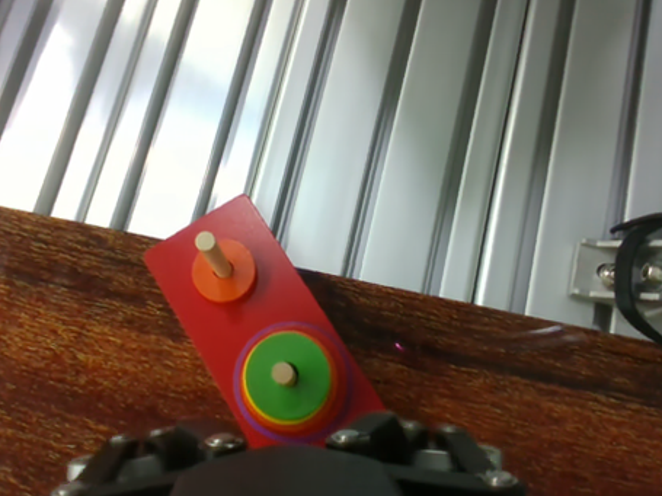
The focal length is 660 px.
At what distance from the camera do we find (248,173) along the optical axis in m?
0.333

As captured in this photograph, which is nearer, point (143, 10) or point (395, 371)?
point (395, 371)

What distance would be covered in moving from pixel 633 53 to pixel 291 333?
0.780ft

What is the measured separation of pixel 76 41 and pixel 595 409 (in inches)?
12.58

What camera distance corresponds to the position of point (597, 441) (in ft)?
0.992

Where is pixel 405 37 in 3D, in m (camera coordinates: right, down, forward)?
(0.040, -0.113, 0.353)

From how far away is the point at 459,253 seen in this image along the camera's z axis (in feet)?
1.062

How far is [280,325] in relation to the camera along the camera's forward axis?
0.956 ft

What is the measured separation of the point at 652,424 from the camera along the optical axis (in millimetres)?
305

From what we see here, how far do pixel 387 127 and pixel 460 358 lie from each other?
4.78 inches

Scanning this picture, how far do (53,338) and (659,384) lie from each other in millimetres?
282

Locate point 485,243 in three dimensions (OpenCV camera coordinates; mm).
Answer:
(75, -2, 326)

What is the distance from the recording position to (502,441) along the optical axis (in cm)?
30.1

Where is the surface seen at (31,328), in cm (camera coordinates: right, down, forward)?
(-14.3, 3.8, 30.9)

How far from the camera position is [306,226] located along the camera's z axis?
32.6cm

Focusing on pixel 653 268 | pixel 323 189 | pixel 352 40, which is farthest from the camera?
pixel 352 40

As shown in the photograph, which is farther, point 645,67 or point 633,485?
point 645,67

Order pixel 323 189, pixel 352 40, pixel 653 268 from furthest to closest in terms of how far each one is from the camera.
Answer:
pixel 352 40 → pixel 323 189 → pixel 653 268

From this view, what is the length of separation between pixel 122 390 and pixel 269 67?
0.591 ft

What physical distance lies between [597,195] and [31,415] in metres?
0.291

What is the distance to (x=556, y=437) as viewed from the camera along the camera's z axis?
303 mm

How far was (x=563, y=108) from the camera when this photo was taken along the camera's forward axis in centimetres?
34.4

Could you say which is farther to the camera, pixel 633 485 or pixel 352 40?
pixel 352 40
